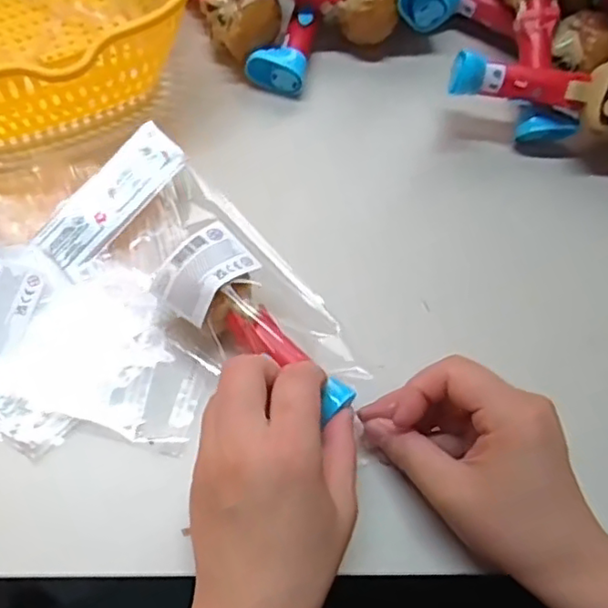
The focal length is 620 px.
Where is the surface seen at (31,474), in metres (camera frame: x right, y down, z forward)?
(-0.153, 0.096, 0.319)

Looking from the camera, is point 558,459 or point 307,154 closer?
point 558,459

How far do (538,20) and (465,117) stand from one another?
0.06 metres

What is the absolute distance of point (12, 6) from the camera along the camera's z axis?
466mm

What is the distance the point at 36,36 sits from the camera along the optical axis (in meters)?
0.46

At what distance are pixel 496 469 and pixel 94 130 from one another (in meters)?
0.33

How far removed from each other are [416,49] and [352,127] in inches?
3.30

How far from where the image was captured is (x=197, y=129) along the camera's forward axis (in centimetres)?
44.9

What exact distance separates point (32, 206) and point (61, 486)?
17.5 cm

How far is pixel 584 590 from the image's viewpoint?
0.938ft

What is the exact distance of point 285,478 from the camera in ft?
0.81

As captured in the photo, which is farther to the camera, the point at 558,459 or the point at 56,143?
the point at 56,143

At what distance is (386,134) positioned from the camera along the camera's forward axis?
45.3cm

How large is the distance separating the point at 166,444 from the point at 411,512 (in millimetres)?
142

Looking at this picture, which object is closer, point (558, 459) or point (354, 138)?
point (558, 459)

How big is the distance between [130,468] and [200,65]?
28.3 cm

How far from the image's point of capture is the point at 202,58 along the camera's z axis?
18.27 inches

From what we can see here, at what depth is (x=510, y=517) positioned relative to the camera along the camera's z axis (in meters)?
0.29

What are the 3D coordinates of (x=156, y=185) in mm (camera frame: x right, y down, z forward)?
(-91, -65, 388)

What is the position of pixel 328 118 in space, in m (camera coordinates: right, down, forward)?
(0.012, -0.115, 0.457)

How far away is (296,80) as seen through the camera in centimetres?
45.1
